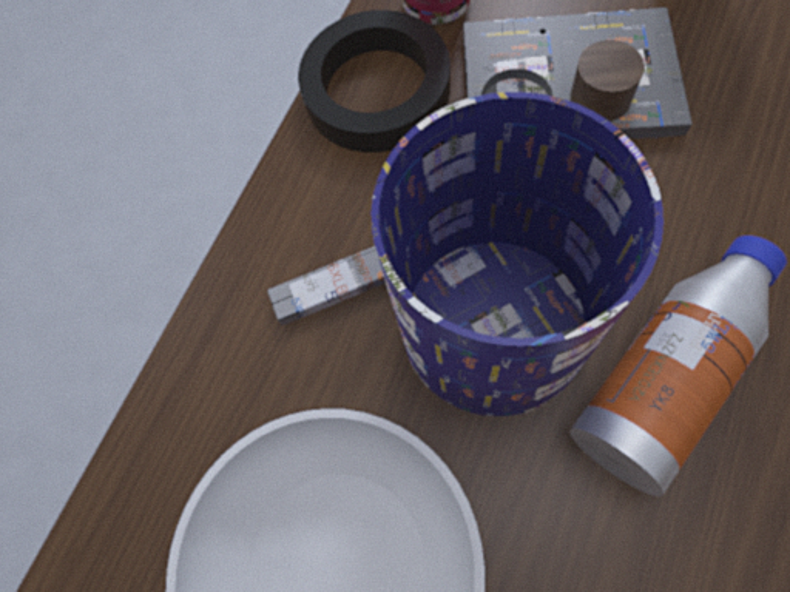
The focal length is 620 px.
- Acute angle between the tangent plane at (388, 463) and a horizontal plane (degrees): 42°
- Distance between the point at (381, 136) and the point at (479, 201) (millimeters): 109 millimeters
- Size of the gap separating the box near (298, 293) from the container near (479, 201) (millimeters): 14 millimeters
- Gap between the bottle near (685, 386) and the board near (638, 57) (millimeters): 94 millimeters
